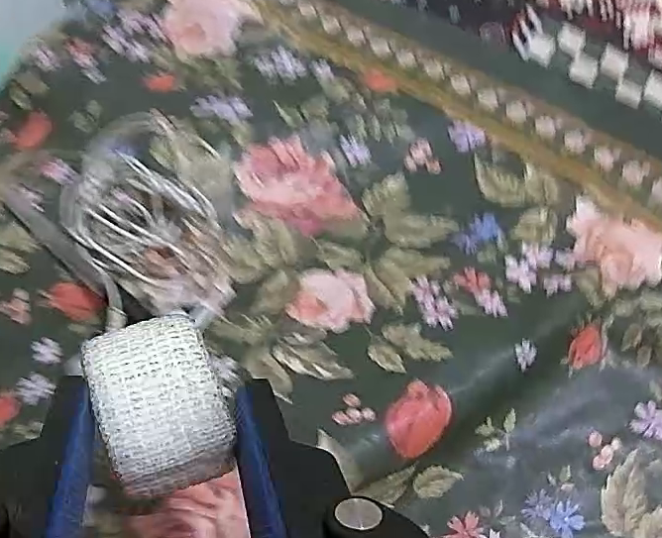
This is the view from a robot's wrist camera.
Which is farther from the spot the photo was taken from, the spot at pixel 466,492 or the spot at pixel 224,429? Tell me briefly. The spot at pixel 466,492, I'd say.
Which is farther from the spot the photo was taken from, the spot at pixel 332,522 or the spot at pixel 121,127? Tell me briefly. The spot at pixel 121,127, I'd say.
Which is farther from the spot the photo was taken from, the spot at pixel 547,269 or the spot at pixel 15,43? Tell me briefly. The spot at pixel 15,43, I'd say.
What's the as-the-crow-flies distance from the spot at pixel 332,522 to the spot at pixel 547,269? Tell me briefly. roughly 21.0cm
